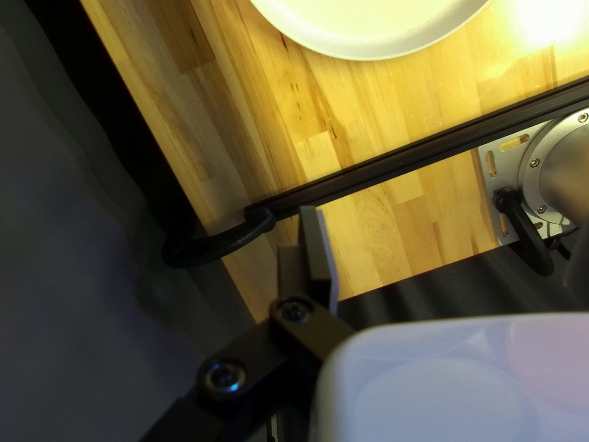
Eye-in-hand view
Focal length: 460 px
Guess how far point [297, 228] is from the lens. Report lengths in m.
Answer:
Close to 0.477 meters.
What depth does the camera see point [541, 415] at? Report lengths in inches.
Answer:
It's roughly 2.6 inches from the lens.
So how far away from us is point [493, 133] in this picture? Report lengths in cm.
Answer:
Roughly 44.8 centimeters.
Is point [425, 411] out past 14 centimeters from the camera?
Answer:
Nope.
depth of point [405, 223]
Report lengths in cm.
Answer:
Around 49.2 centimeters.
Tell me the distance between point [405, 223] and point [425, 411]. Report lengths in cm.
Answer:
Roughly 43.7 centimeters in a straight line.
